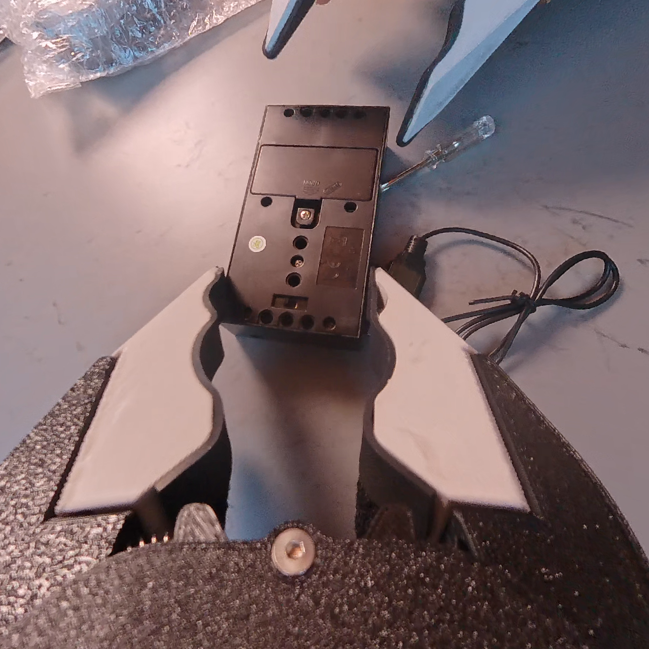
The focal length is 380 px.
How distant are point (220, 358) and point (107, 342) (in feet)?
0.306

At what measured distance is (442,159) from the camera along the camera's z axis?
17.5 cm

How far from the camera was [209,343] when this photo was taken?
102 mm

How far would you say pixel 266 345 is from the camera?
0.540ft

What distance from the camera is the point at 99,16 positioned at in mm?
189

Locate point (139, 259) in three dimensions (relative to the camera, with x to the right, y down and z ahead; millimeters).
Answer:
(-92, -33, 183)

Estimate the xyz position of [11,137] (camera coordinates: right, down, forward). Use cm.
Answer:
(-18.8, -11.2, 21.3)

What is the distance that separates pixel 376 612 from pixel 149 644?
0.027 metres

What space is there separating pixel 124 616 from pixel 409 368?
6.8 centimetres

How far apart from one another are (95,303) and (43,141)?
0.376ft

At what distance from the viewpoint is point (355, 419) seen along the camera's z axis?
0.503ft

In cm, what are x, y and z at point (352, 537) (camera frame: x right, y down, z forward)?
(1.0, 7.8, 14.2)

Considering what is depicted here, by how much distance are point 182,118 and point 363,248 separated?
14.0 cm

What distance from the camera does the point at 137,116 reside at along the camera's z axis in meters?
0.207

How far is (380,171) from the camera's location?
0.508ft

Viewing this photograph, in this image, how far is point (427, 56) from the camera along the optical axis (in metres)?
0.197

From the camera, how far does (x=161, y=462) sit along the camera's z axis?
0.221 ft

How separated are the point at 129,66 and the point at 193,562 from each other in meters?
0.255
